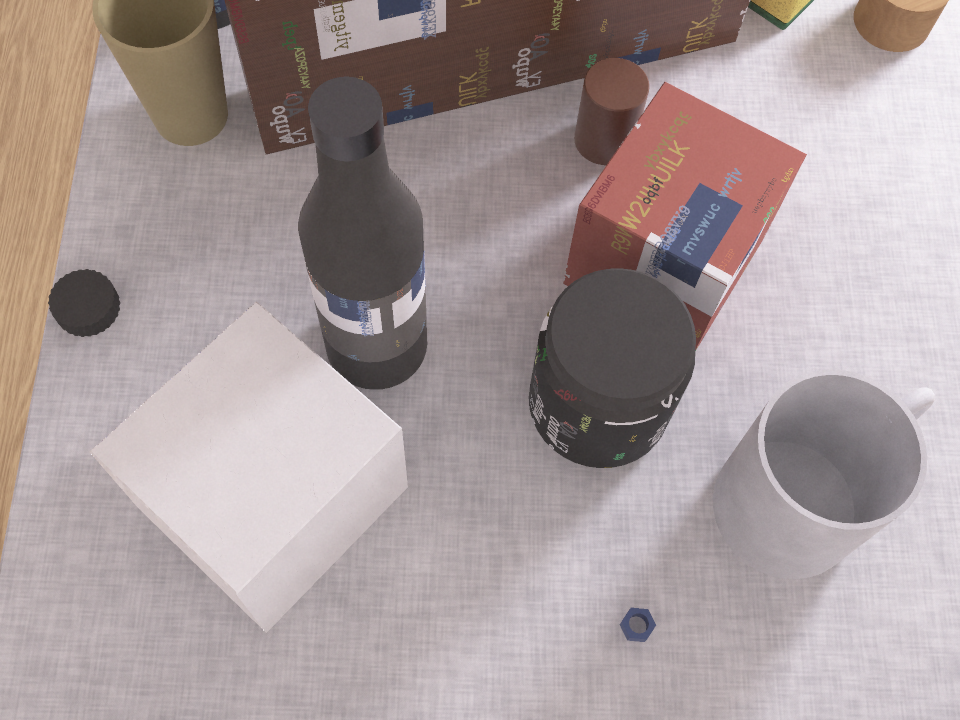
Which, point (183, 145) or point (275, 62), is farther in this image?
point (183, 145)

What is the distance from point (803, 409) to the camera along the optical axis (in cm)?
60.8

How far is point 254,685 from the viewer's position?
0.596m

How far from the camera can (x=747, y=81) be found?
0.761 meters

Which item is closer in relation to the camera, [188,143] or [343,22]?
[343,22]

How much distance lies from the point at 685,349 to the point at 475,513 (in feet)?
0.502

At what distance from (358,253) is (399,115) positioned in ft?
0.759

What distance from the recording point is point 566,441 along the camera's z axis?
0.622 m

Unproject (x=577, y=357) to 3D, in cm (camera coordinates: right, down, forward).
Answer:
(4.8, -0.1, 56.9)

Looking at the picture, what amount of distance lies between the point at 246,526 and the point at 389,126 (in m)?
0.312

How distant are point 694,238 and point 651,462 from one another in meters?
0.132

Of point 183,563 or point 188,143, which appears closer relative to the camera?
point 183,563

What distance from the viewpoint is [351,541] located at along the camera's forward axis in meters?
0.621

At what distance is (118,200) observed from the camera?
0.711 m

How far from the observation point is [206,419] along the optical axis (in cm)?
55.2

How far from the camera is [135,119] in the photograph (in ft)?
2.413

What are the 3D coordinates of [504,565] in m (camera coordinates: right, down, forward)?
(0.013, 0.112, 0.625)
